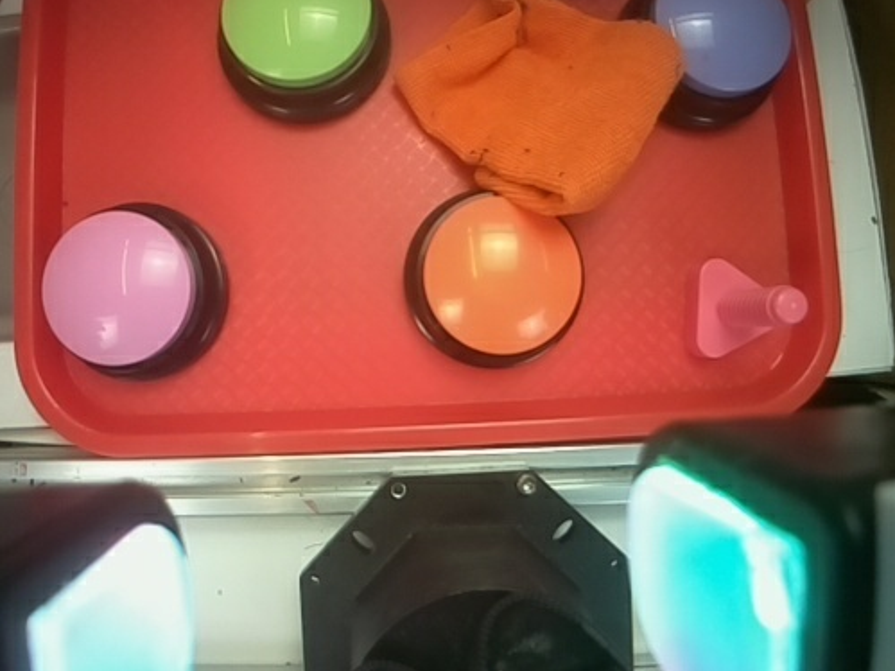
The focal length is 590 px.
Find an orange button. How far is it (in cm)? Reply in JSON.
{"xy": [497, 277], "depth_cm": 26.3}
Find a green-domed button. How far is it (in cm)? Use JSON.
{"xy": [300, 26], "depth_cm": 26.9}
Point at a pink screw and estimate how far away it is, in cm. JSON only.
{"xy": [738, 307], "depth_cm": 26.7}
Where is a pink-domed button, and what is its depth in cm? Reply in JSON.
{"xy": [126, 287], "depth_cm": 25.8}
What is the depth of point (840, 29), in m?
0.313
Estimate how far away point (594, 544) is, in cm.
26.6
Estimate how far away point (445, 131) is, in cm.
29.0
